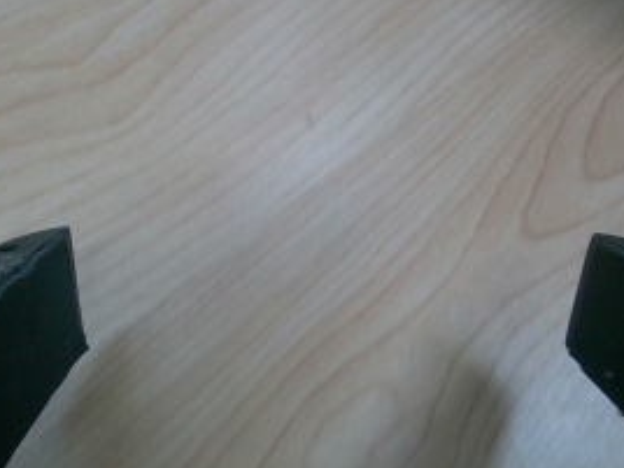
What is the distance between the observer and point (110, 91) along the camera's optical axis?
0.438ft

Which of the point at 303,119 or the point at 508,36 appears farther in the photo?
the point at 508,36

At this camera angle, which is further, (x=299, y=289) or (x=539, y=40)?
(x=539, y=40)

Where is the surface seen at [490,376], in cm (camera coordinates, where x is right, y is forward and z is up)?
(3.8, 11.0, -3.0)

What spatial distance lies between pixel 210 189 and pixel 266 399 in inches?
2.03

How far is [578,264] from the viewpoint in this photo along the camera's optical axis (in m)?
0.126

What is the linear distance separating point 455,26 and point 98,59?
10.9 centimetres

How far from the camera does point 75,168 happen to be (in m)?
0.121

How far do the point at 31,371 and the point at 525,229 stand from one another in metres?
0.112

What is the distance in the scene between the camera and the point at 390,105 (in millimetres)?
143

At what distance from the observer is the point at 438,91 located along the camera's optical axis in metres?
0.148

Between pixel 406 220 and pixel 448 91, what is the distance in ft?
0.154

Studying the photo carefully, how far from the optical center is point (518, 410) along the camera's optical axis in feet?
0.351

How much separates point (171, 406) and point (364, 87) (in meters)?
0.099

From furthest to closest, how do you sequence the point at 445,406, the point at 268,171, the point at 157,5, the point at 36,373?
the point at 157,5 → the point at 268,171 → the point at 445,406 → the point at 36,373

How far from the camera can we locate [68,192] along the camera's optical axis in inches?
4.63

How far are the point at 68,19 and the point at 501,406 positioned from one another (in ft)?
0.504

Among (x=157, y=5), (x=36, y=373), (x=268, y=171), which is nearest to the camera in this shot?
(x=36, y=373)

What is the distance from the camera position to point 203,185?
0.123 metres

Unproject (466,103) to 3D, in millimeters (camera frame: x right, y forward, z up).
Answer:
(44, 147, 37)

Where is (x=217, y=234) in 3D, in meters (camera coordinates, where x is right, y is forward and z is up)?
(-0.022, 0.117, 0.000)

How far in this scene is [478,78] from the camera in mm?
153
